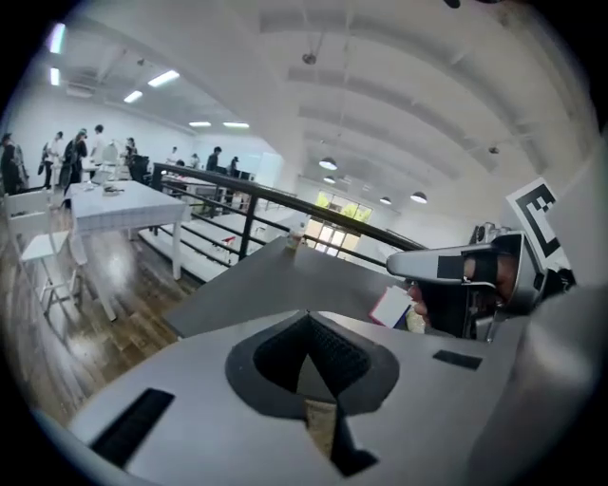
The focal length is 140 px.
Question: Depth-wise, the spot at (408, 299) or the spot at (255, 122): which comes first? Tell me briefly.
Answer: The spot at (408, 299), it seems.

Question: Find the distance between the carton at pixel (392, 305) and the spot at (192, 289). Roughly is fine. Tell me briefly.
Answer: roughly 151 centimeters

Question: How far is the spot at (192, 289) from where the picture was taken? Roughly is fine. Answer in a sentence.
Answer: Its depth is about 109 centimeters.

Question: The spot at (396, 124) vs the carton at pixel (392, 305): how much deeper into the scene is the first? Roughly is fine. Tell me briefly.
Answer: by 237 centimeters

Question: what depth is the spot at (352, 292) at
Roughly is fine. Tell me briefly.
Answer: Depth: 58 centimeters.

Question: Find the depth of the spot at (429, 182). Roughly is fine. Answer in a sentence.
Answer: It's roughly 426 centimeters from the lens.

